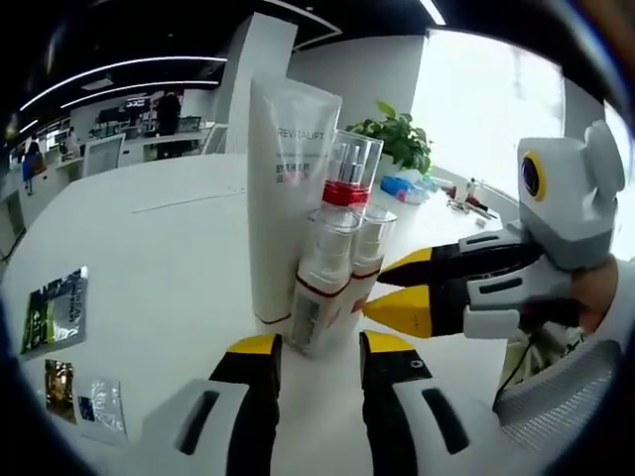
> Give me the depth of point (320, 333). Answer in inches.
5.3 inches
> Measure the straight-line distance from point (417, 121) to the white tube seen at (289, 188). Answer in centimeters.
253.1 centimeters
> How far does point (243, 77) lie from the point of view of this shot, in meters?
1.992 meters
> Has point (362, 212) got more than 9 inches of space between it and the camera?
no
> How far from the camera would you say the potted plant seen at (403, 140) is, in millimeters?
730 millimeters
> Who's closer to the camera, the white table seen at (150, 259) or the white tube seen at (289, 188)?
the white tube
